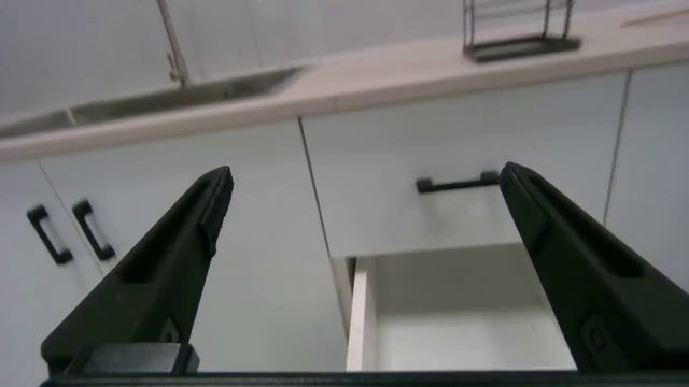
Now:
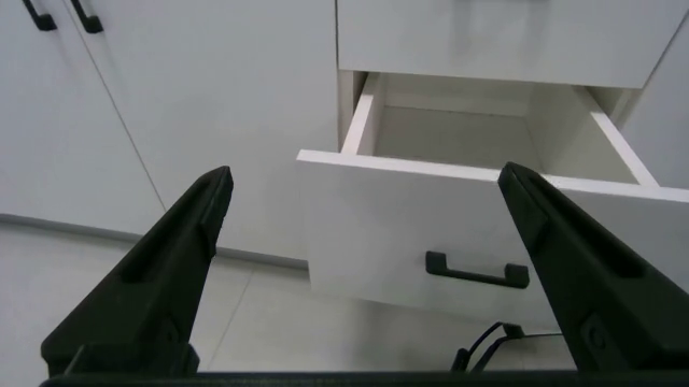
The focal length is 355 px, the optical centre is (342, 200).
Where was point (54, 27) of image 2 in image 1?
[70, 258]
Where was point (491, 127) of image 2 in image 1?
[479, 263]
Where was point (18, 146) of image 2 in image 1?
[22, 365]
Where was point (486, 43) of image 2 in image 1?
[455, 219]
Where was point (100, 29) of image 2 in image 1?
[112, 254]
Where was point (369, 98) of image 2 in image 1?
[364, 273]
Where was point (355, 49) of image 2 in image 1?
[343, 240]
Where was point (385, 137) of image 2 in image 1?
[383, 292]
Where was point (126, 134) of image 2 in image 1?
hidden
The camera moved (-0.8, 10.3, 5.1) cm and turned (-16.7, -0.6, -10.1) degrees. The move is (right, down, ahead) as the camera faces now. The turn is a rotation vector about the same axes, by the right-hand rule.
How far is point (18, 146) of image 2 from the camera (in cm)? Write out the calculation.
Same point in image 1: (22, 365)
Lens distortion: small
Without the rotation = (22, 365) rotated by (16.7, 0.6, 10.1) degrees = (35, 199)
Shift in y = 199 − 146 = 53 px
Pixels from centre = 199 − 200 = -1 px
Depth = (focal length × move down − pixels from centre × move ahead) ÷ shift = (355 × 10.3 − (-1) × 5.1) ÷ 53 = (3656.5 − (-5.1)) ÷ 53 = 3661.6 ÷ 53 = 69.1 cm
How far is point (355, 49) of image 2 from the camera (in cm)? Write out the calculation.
Same point in image 1: (343, 240)
Lens distortion: small
Without the rotation = (343, 240) rotated by (16.7, 0.6, 10.1) degrees = (349, 136)
Shift in y = 136 − 49 = 87 px
Pixels from centre = 136 − 200 = -64 px
Depth = (focal length × move down − pixels from centre × move ahead) ÷ shift = (355 × 10.3 − (-64) × 5.1) ÷ 87 = (3656.5 − (-326.4)) ÷ 87 = 3982.9 ÷ 87 = 45.8 cm
